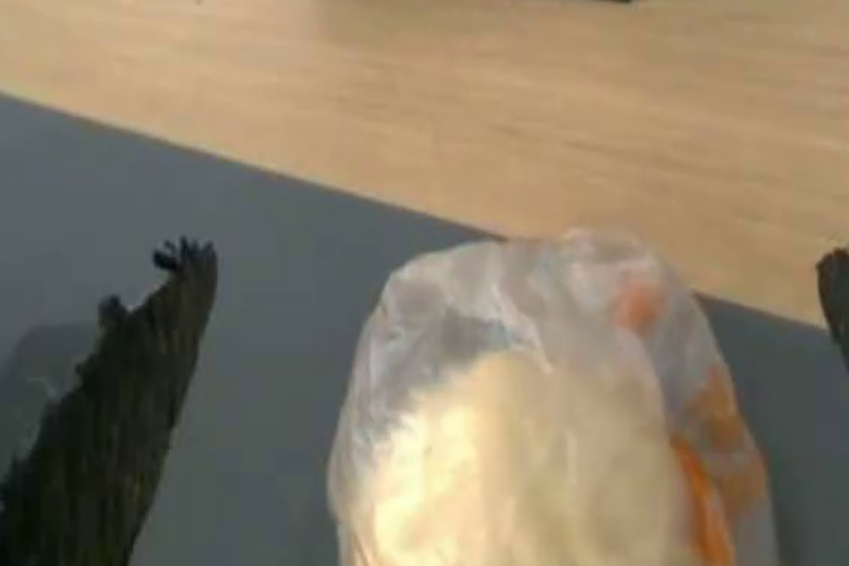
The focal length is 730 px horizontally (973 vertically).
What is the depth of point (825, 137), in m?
0.290
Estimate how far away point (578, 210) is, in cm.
27.7
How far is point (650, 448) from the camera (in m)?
0.145
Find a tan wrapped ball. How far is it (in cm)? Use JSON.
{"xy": [554, 511], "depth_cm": 13.7}
